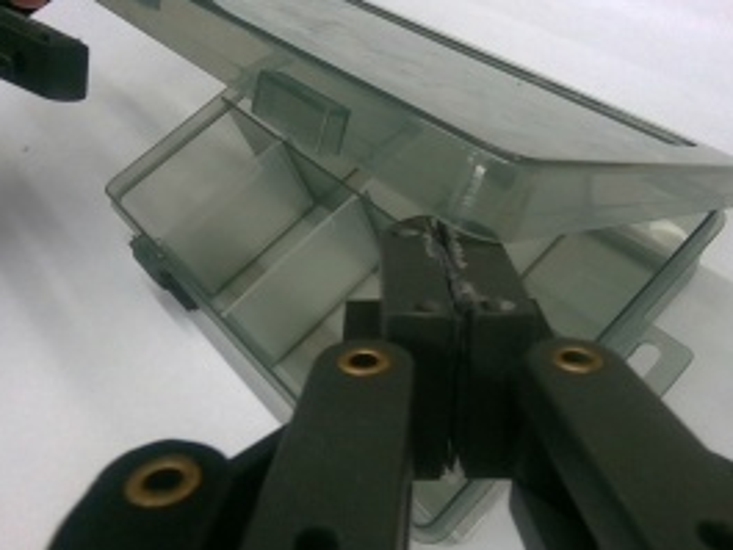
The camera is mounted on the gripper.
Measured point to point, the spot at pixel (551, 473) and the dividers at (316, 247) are 6 in apart.
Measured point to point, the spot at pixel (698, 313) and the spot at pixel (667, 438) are 6 in apart.
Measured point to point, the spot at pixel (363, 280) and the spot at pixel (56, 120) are 10 in apart.
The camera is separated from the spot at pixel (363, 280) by 10 in.
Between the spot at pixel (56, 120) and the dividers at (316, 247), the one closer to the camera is the dividers at (316, 247).
